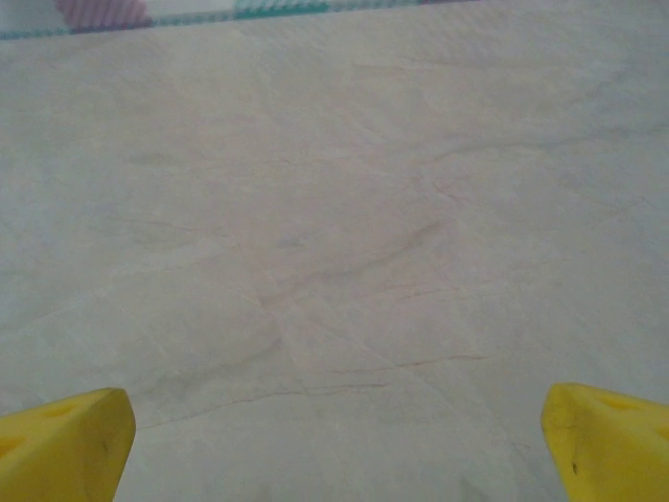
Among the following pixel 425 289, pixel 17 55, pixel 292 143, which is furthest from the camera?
pixel 17 55

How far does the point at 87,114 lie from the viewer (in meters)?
0.295

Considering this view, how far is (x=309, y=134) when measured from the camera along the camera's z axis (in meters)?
0.256

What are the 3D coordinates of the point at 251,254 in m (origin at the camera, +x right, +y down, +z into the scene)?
(-0.039, 0.001, 0.204)

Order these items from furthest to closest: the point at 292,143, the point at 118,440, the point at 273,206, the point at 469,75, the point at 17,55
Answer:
the point at 17,55, the point at 469,75, the point at 292,143, the point at 273,206, the point at 118,440

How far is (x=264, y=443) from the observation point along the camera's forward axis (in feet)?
0.493

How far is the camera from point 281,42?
1.084 ft

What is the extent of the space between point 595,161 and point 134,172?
264mm

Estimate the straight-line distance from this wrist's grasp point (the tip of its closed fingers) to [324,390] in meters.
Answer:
0.070

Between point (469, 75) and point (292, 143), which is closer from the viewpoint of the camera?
point (292, 143)

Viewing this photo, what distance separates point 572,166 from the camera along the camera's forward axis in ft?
0.714

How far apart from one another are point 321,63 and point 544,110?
0.158 metres

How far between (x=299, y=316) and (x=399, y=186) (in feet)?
0.298

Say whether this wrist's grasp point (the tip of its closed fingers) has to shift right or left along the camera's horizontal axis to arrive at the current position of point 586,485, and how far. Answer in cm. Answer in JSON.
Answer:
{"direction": "right", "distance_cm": 4.8}

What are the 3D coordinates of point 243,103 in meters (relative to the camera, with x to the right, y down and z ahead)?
(-0.060, -0.104, 0.284)

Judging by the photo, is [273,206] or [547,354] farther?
[273,206]

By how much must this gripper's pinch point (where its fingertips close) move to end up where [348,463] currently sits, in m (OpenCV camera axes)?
(0.005, 0.039, 0.051)

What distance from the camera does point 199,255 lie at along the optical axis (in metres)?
0.206

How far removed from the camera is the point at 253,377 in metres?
0.166

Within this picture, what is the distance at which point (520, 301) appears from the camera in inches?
6.85

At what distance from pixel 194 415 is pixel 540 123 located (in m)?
0.239

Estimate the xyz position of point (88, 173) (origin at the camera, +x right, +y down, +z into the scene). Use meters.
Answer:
(-0.151, -0.050, 0.255)

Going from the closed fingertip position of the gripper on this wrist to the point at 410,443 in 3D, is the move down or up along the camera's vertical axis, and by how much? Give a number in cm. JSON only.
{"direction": "down", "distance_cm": 3.3}

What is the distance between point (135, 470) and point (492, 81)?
11.46 inches

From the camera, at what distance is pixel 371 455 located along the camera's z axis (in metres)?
0.144

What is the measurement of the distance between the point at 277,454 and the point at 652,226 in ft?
0.639

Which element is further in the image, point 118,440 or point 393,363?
point 393,363
